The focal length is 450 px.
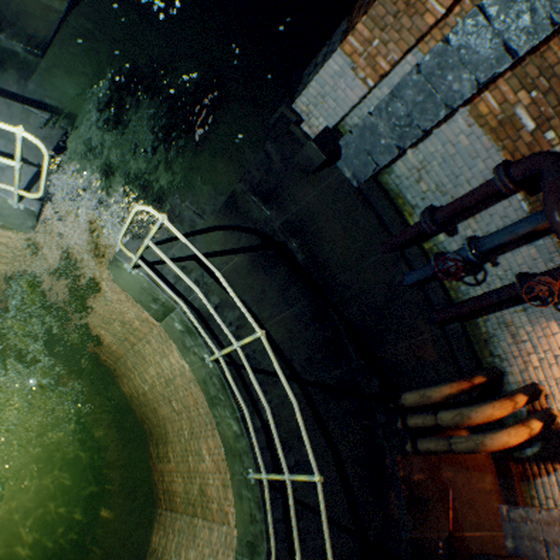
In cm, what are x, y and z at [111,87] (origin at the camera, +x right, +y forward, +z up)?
(-234, 612, 262)

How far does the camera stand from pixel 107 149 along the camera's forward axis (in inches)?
226

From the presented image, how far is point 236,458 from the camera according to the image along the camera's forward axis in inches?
212

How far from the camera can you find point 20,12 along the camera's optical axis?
5381mm

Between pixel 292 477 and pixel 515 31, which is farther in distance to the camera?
pixel 515 31

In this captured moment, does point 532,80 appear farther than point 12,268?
No

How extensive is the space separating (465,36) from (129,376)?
24.2 ft

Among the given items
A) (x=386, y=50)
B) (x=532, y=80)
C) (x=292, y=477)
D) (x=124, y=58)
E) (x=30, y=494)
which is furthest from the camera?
(x=30, y=494)

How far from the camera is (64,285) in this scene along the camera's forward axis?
23.6ft

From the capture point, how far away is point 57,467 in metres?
13.0

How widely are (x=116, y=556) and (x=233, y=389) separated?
7.93 m

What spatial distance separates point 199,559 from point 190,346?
3.65m

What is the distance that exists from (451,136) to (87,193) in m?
4.56

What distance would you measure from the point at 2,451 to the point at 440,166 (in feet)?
45.9

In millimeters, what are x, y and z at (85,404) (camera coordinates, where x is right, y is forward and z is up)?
(-5834, 12604, -3735)

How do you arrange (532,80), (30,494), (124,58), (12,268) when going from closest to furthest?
1. (532,80)
2. (124,58)
3. (12,268)
4. (30,494)

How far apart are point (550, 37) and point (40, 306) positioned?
8.39 meters

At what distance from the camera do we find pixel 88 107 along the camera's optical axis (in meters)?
5.82

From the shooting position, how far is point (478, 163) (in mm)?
5999

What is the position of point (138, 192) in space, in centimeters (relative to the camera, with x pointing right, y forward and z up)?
(-190, 585, 115)

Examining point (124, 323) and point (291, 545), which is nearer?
point (291, 545)

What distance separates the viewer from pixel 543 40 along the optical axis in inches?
201

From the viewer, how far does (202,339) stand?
5.28 meters
